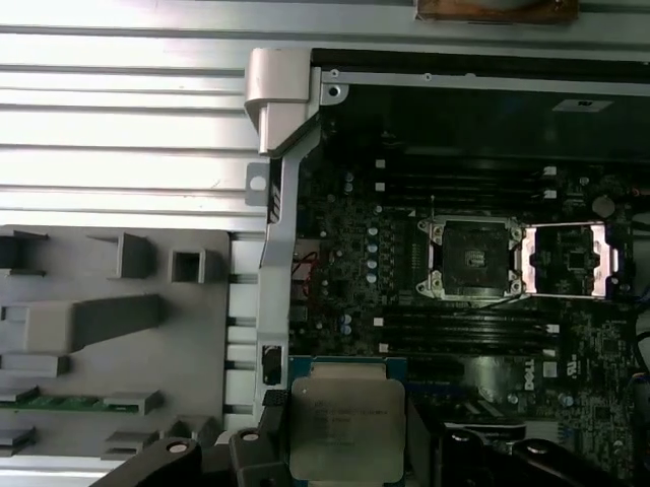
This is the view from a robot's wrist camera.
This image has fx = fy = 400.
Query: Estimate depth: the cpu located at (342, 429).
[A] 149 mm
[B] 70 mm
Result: A
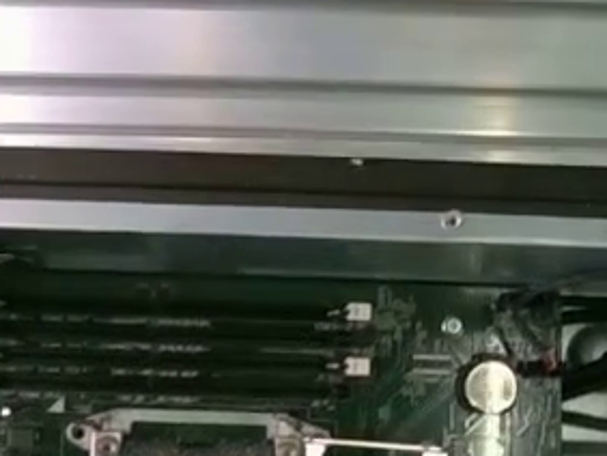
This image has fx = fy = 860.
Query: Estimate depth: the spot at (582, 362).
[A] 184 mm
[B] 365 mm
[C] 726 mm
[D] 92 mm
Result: B
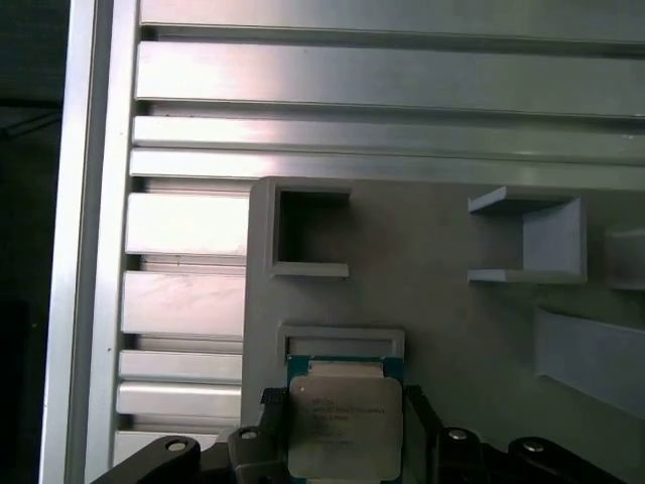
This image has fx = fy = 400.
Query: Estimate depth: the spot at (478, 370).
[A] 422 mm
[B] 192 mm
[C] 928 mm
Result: B
